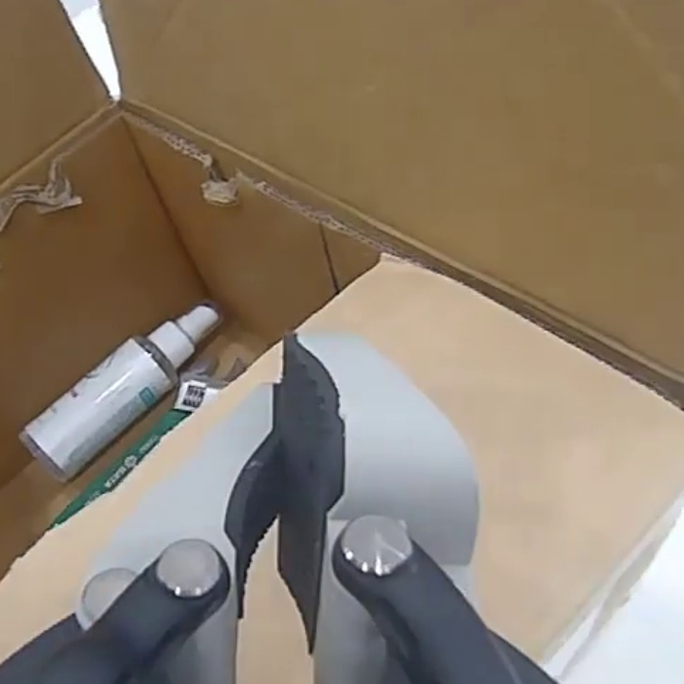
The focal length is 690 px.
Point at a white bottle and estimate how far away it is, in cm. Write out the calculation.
Position in the image: (136, 375)
Endpoints: (40, 459), (214, 307)
Apparent span = √((214 − 40)² + (459 − 307)²) = 231 px
True span ≈ 13.7 cm
Distance = focal length × true span / apparent span = 690 × 13.7 / 231 = 40.9 cm
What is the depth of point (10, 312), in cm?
36.3
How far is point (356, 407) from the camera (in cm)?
10.1
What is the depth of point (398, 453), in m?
0.09
